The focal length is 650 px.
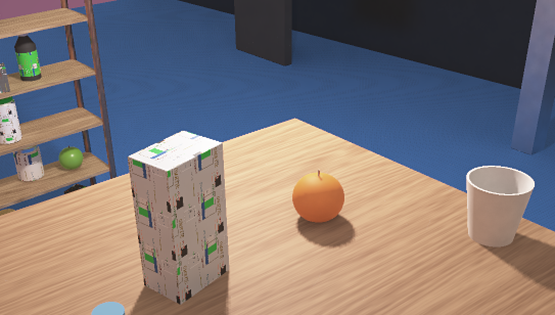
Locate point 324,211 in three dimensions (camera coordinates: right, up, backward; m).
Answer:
(0.066, -0.076, -0.919)

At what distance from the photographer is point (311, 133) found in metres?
1.247

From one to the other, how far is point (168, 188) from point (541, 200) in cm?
186.3

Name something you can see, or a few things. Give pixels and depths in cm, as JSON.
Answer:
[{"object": "box", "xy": [180, 214], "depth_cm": 73.6}, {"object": "cup", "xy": [493, 209], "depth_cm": 86.2}]

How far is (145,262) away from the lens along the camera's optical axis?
2.602 feet

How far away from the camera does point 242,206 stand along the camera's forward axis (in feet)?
3.277

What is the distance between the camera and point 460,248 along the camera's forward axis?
89.3 cm

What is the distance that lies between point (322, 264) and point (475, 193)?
0.221 m

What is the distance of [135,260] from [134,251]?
0.023m

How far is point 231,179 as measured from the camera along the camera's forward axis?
1079 mm

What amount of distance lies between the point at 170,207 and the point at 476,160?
2040 millimetres

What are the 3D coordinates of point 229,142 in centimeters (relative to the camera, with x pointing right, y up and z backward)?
(-9.1, 2.8, -121.4)

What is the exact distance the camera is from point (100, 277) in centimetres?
83.1

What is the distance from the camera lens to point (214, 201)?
78.2 cm

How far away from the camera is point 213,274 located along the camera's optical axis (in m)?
0.818
